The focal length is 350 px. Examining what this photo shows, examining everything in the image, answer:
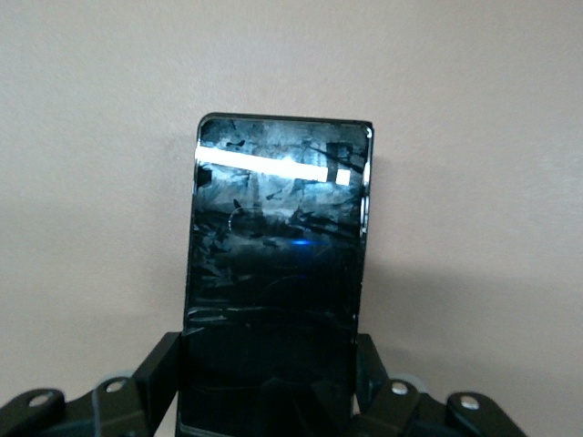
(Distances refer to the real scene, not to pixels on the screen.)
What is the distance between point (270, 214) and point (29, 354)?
0.517 ft

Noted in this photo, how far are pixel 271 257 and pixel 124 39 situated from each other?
139 millimetres

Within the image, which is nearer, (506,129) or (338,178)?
(338,178)

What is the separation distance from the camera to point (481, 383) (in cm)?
18.2

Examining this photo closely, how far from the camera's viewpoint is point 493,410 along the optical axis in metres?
0.10

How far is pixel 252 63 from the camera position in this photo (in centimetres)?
17.8

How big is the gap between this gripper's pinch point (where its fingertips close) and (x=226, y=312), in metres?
0.04

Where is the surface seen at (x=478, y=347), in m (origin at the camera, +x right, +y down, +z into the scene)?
(0.096, 0.066, 0.181)

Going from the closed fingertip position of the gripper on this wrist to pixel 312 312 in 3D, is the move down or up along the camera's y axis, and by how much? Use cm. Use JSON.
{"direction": "up", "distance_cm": 2.4}

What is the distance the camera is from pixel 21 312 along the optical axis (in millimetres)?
185

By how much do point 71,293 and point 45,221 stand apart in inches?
1.58

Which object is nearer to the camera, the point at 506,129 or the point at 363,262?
the point at 363,262

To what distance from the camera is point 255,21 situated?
177mm

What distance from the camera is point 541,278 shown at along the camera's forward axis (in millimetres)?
179

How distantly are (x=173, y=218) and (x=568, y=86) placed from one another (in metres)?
0.21

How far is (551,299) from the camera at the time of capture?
179 millimetres

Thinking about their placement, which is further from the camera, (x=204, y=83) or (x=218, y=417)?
(x=204, y=83)

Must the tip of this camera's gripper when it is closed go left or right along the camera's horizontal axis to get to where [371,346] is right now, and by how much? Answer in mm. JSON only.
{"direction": "right", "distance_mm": 41}

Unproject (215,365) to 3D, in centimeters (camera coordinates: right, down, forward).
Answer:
(-3.1, 5.8, 13.9)

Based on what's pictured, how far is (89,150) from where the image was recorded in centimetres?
18.1

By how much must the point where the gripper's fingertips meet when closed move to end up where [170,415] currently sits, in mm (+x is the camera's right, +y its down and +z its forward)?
(-54, 43, 19)

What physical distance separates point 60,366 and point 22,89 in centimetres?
14.6

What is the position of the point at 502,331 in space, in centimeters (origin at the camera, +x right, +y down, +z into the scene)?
(10.8, 5.8, 18.0)

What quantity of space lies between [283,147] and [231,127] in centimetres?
2.2

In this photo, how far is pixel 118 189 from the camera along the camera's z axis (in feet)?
0.59
